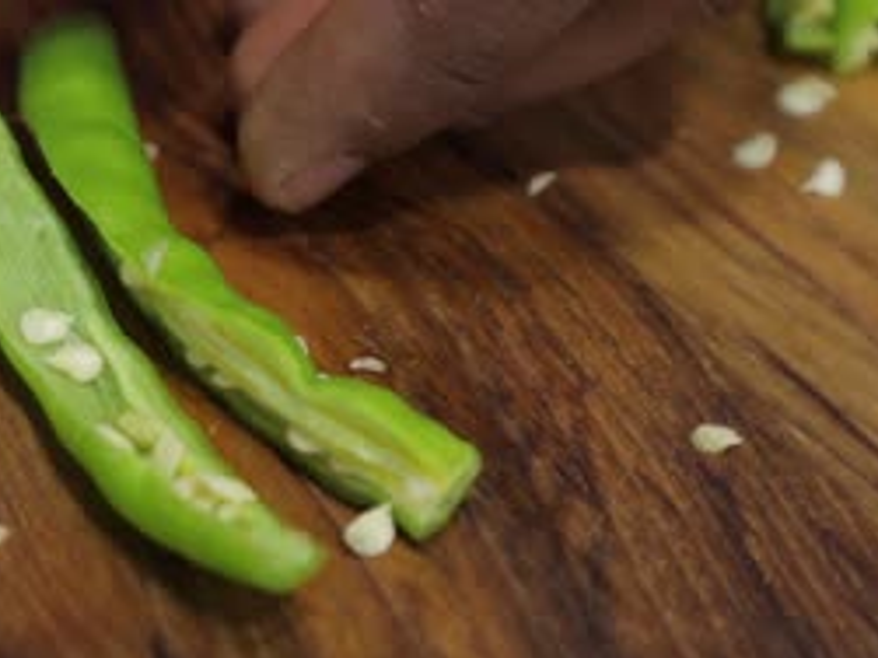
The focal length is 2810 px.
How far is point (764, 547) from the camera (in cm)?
30.7
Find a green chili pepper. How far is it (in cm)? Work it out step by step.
Location: (211, 309)
Edges: (22, 64), (428, 533)
Span in the image = √((428 − 22)² + (533 − 64)²) = 620 px
Real span ≈ 7.0 cm
Distance from the camera = focal length × real span / span in the image = 2810 × 7.0 / 620 = 31.7 cm
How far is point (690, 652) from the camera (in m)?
0.297
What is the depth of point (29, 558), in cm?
30.4
